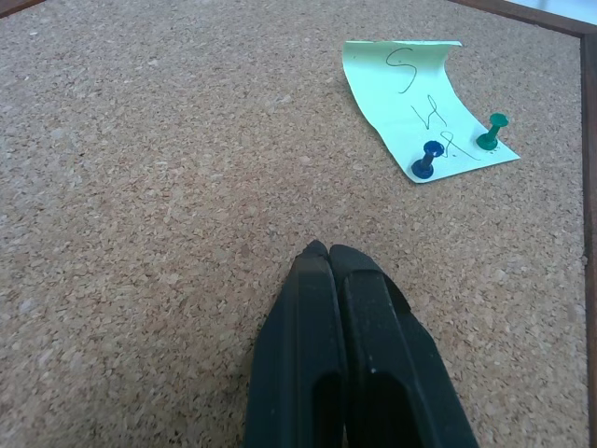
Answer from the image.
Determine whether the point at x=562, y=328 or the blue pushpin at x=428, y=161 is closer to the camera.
The point at x=562, y=328.
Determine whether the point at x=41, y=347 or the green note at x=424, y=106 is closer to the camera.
The point at x=41, y=347.
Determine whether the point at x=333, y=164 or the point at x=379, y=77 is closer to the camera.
The point at x=333, y=164.
